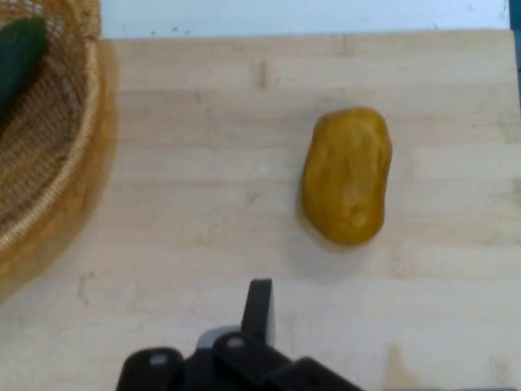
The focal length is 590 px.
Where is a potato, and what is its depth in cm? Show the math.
Position in the image: (348, 176)
Endpoints: (336, 244), (354, 107)
Span in the image = √((354 − 336)² + (244 − 107)²) = 138 px
True span ≈ 9.2 cm
Distance from the camera = focal length × true span ÷ span in the image = 590 × 9.2 ÷ 138 = 39.3 cm
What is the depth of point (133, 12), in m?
0.51
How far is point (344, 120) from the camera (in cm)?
39.4
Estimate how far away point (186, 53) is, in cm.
47.5
